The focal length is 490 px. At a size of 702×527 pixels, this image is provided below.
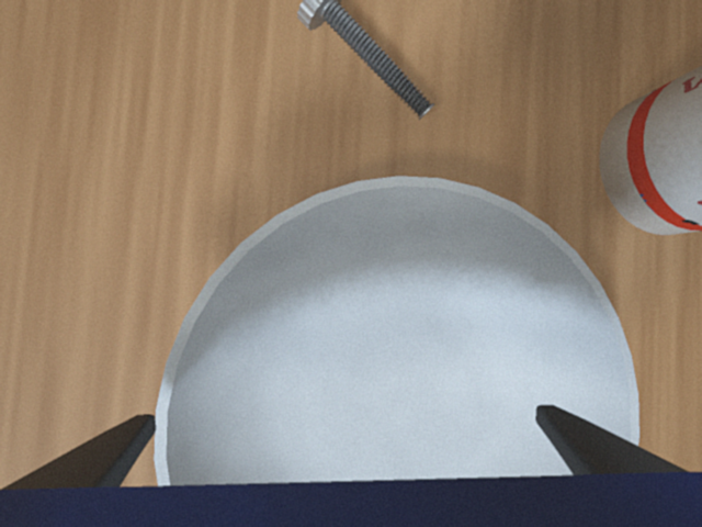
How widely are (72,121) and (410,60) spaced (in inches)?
4.68

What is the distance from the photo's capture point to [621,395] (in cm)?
16.0

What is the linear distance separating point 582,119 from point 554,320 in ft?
0.275

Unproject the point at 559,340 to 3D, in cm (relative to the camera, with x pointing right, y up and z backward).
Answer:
(7.2, -2.7, -17.0)

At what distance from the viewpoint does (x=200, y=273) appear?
166mm

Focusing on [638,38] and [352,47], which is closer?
[352,47]

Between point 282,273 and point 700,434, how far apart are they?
0.587 feet

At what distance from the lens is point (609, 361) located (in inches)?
6.35

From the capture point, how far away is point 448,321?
17.7 cm

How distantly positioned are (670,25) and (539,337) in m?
0.145

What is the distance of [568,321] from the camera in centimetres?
16.7

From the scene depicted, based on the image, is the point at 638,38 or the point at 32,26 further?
the point at 638,38

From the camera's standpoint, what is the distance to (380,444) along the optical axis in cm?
17.0

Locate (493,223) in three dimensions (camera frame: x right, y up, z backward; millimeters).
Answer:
(46, 13, -159)

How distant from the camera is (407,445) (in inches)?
6.76

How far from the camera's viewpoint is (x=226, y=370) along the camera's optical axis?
0.151m

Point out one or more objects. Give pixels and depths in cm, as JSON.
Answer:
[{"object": "bowl", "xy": [391, 345], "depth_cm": 17.3}, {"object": "bolt", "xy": [364, 48], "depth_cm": 16.8}]

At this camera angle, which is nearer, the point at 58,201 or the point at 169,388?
the point at 169,388
